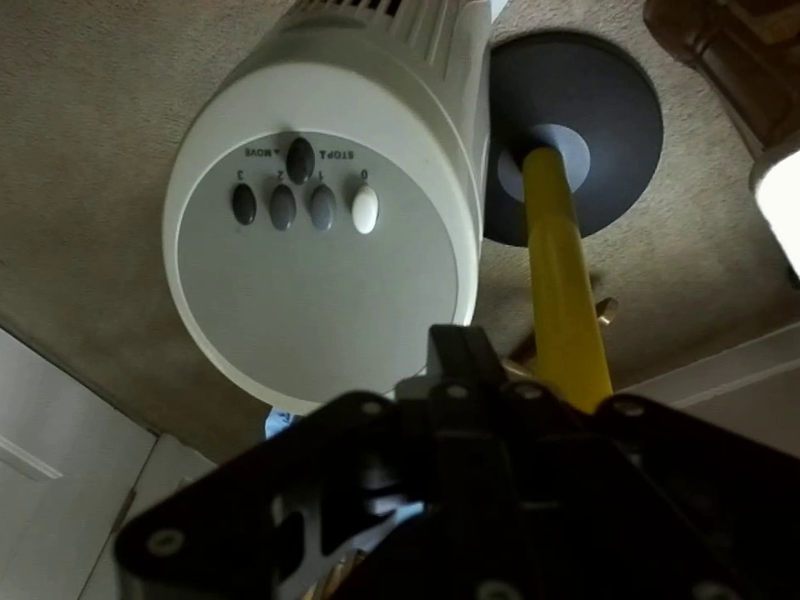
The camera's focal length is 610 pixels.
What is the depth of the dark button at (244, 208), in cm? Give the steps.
Actual span ≈ 1.7 cm
Opposite edges: (244, 183), (244, 224)
Span in the image = 224 - 183 = 41 px
Distance = focal length · actual span / span in the image = 610 · 1.7 / 41 = 25.3 cm
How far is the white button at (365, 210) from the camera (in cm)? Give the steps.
Actual span ≈ 1.9 cm
Opposite edges: (365, 185), (365, 233)
Span in the image = 233 - 185 = 48 px
Distance = focal length · actual span / span in the image = 610 · 1.9 / 48 = 24.1 cm
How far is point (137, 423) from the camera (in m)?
1.595
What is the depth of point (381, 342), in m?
0.282
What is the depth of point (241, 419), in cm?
153.9
